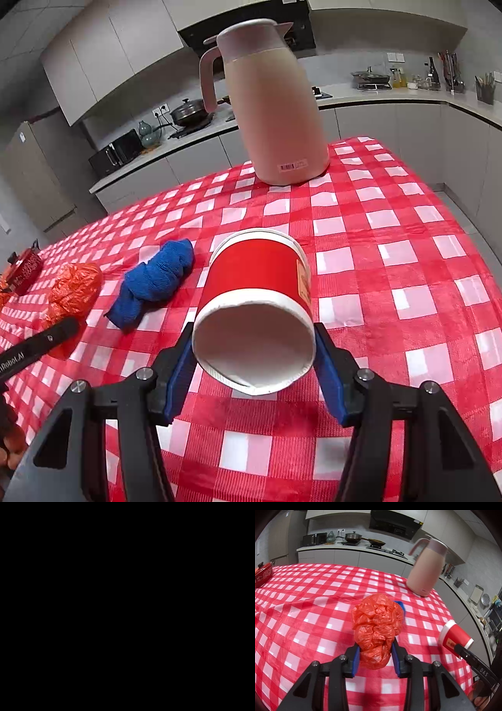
what depth is the red checked table at (309, 602) at
Tell me briefly. -> That's 0.196 m.
Compare the depth of the jug at (426, 568) and pixel (346, 538); which is closer to the camera? Tell me briefly. -> The jug at (426, 568).
Guess how far pixel (363, 618) is from the lens. Tell me briefly. -> 0.103 m, roughly.
